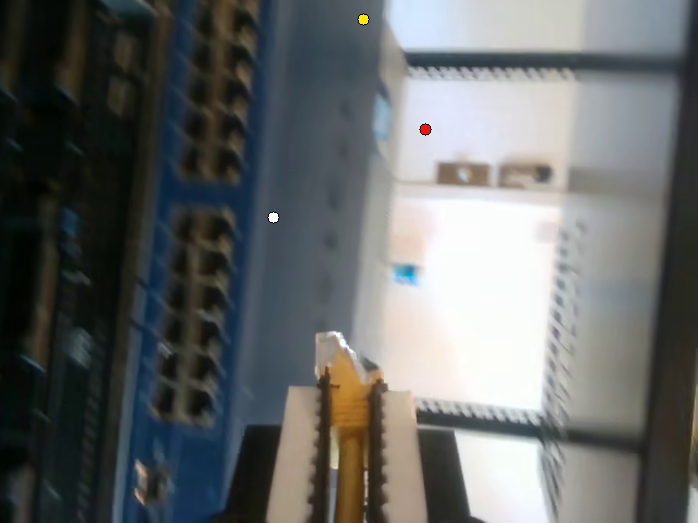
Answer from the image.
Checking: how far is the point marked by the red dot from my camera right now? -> About 300.7 centimeters
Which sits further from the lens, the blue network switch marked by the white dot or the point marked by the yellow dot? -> The point marked by the yellow dot
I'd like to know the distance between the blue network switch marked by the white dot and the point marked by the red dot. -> About 281.5 centimeters
